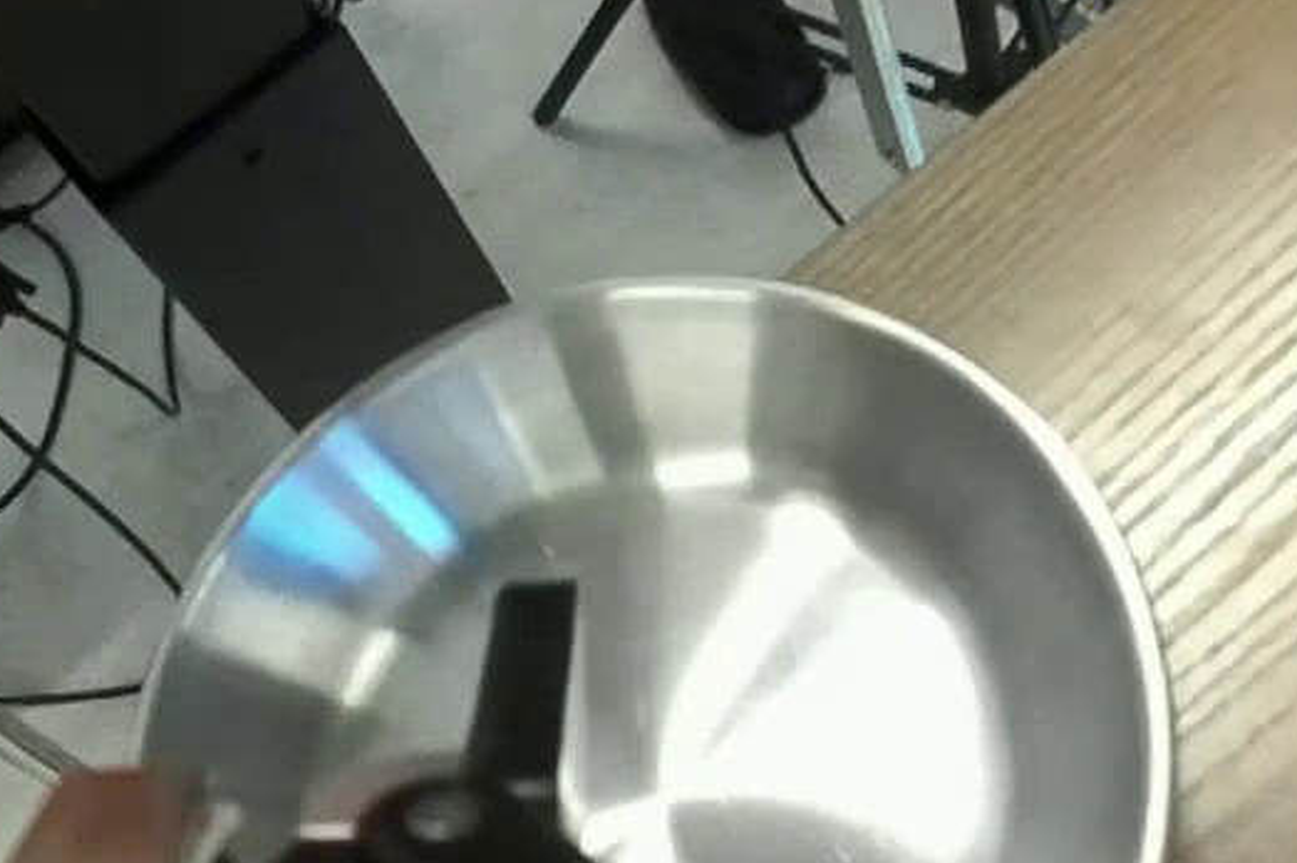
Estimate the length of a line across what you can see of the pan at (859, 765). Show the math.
Actual size ~ 13.5 cm
Edges: (252, 496), (1169, 762)
Apparent size = sqrt((1169 - 252)**2 + (762 - 496)**2) = 955 px
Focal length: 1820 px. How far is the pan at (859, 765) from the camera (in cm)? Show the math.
Depth = focal length * actual size / apparent size = 1820 * 13.5 / 955 = 25.7 cm
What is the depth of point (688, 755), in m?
0.26
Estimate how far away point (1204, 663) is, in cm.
25.0
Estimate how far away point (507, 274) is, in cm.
122.4
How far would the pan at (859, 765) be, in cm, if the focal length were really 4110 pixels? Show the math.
Depth = focal length * actual size / apparent size = 4110 * 13.5 / 955 = 58.1 cm
